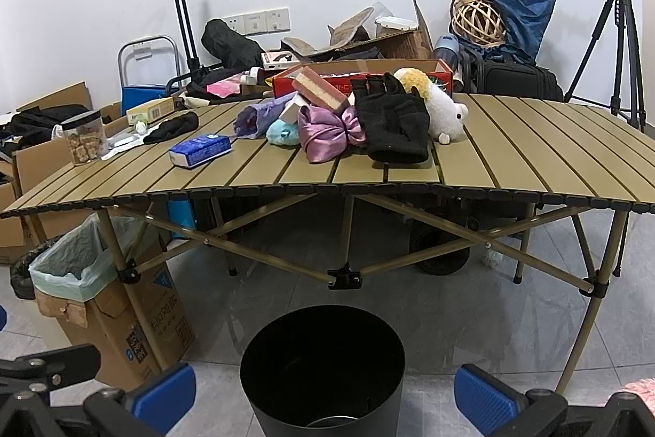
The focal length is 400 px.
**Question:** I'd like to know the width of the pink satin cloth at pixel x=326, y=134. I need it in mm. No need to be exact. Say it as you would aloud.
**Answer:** seventy-four millimetres

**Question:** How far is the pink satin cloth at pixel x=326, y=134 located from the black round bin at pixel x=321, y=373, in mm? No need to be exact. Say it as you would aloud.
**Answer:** three hundred ninety-seven millimetres

